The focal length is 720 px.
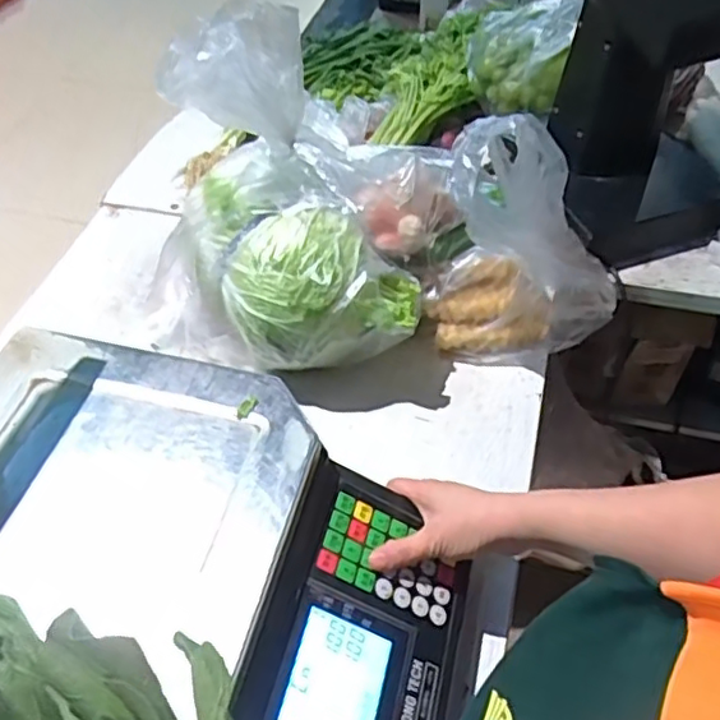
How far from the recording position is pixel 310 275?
67.2cm

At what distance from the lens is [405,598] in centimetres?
55.6

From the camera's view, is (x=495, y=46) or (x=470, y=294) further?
(x=495, y=46)

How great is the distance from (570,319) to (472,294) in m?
0.117

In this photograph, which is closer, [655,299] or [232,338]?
[232,338]

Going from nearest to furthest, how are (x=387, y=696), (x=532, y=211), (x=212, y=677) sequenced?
(x=212, y=677) < (x=387, y=696) < (x=532, y=211)

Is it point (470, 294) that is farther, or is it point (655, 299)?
point (655, 299)

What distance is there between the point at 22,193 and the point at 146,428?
5.964ft

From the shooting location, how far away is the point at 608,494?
496 millimetres

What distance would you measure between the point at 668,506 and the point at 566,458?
23.12 inches

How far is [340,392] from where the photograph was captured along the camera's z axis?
75.4cm

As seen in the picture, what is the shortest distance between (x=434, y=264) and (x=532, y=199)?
12.7 centimetres

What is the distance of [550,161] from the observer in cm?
68.3

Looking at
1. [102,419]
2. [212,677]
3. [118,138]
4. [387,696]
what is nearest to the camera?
[212,677]

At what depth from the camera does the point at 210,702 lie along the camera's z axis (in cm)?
29.8

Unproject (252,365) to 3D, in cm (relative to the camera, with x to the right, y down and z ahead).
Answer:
(-11.2, 0.6, 74.6)

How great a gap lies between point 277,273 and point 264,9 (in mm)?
236

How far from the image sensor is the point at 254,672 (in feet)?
1.568

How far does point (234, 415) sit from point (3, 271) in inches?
60.18

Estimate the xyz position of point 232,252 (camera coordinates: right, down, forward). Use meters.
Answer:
(-0.125, -0.106, 0.706)

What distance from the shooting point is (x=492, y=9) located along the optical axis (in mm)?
1033

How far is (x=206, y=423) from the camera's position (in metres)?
0.559

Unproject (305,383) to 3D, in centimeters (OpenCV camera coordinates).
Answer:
(-5.6, 2.5, 74.7)
